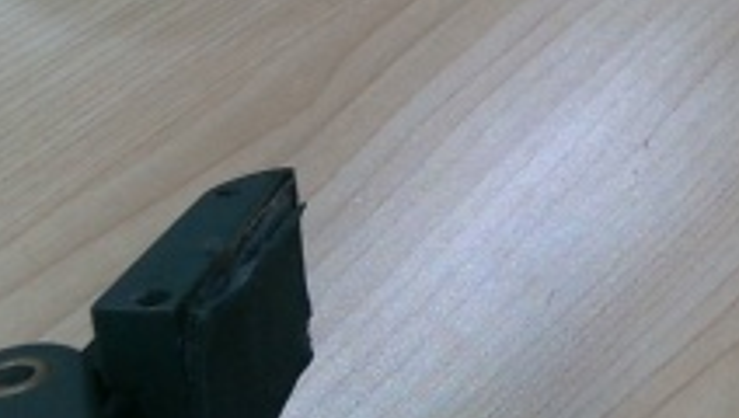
**Question:** Report the depth value at the spot at (50,161). (in millimeters)
**Answer:** ~201 millimeters

**Question:** How far is the spot at (371,189) from where the picture was taken (millimeters)?
**Answer:** ~189 millimeters

**Question:** Checking: how far is the spot at (524,350) from my camera right now (millimeters)?
**Answer:** ~166 millimeters

